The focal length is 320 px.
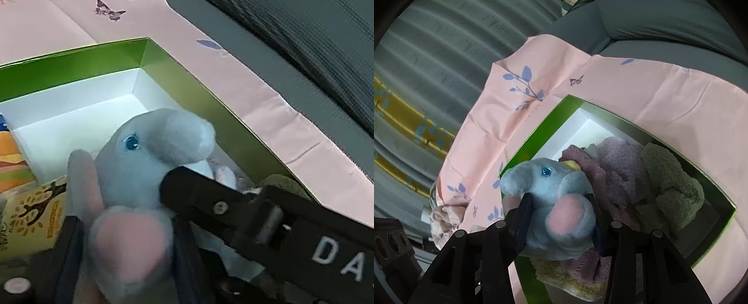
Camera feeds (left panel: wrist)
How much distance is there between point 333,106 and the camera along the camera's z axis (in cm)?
55.4

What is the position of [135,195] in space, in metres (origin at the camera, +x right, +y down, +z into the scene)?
(-0.021, 0.018, 0.128)

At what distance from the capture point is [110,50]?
269mm

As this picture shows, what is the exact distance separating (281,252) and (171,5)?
0.614 metres

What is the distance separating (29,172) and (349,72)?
552mm

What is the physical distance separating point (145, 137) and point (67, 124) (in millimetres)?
176

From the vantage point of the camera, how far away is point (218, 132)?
0.882ft

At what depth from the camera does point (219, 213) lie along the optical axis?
0.112 m

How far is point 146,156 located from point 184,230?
3.7cm

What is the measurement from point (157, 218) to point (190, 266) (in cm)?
2.9

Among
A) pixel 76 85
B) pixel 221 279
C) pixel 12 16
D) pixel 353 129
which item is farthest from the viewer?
pixel 353 129

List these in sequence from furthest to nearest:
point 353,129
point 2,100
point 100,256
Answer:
1. point 353,129
2. point 2,100
3. point 100,256

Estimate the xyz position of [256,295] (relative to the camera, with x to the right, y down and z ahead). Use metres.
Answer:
(0.019, 0.037, 0.076)

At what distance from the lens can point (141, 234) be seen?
4.17 inches

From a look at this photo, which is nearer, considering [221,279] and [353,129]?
[221,279]

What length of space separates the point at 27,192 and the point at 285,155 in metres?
0.304

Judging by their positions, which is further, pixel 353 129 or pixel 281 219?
pixel 353 129

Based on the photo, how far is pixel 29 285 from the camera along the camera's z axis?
2.74 inches

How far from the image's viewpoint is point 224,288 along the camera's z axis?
0.078 meters

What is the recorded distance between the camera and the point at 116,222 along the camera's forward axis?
10.9cm

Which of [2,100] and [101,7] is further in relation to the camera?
[101,7]

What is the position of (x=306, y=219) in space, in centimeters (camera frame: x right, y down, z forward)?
(3.0, 1.6, 7.3)

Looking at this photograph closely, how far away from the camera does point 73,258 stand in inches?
3.56
